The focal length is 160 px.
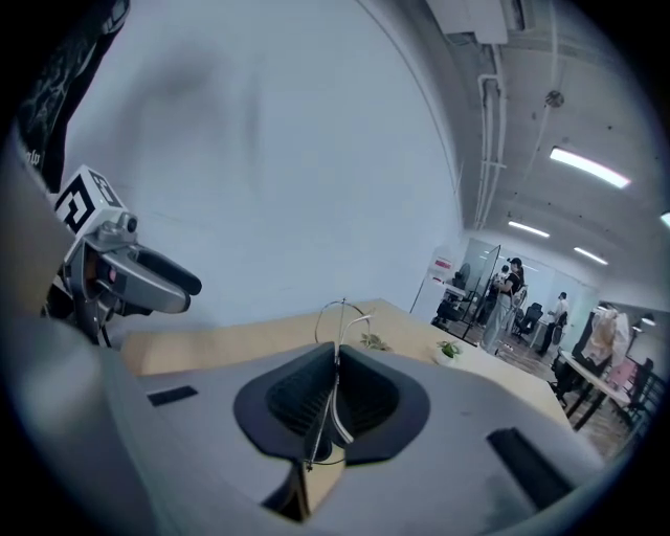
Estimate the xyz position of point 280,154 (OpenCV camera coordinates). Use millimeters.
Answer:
(-145, -288, 354)

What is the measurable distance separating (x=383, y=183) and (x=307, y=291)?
60.7 centimetres

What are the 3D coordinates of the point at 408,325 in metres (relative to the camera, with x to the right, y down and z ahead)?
(0.326, 0.273, 0.637)

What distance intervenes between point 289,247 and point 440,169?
1.625 metres

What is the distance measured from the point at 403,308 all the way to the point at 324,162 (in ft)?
5.459

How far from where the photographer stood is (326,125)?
402 mm

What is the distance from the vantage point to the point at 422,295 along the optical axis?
1.887m

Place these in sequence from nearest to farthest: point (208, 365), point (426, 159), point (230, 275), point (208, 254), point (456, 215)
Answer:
point (208, 365) → point (208, 254) → point (230, 275) → point (426, 159) → point (456, 215)

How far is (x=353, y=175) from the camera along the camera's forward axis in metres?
0.551

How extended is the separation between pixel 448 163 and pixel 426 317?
190.5 cm

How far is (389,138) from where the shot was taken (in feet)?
2.035

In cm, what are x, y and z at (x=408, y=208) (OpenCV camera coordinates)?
(49.1, -36.8, 96.7)

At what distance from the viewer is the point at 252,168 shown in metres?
0.323

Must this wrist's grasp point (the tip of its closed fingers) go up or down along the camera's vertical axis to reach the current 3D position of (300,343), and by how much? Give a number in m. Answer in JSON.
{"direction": "down", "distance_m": 0.147}

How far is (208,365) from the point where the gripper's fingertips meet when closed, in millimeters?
282

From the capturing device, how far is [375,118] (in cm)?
51.8

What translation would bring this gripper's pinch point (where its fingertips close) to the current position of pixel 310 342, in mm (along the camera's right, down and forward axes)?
(-57, 151, 273)

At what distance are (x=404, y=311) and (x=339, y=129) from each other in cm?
87.4

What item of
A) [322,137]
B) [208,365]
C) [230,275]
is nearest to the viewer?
[208,365]

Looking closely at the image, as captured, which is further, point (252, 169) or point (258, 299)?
point (258, 299)

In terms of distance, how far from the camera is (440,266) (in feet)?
5.862

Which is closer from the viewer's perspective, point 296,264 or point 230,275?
point 230,275

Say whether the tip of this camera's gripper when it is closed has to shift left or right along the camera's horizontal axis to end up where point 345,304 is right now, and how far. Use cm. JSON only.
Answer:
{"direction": "right", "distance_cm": 6.2}

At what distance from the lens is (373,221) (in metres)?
0.730

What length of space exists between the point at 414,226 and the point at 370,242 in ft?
1.921

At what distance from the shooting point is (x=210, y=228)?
30.5 cm

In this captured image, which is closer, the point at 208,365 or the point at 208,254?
the point at 208,365
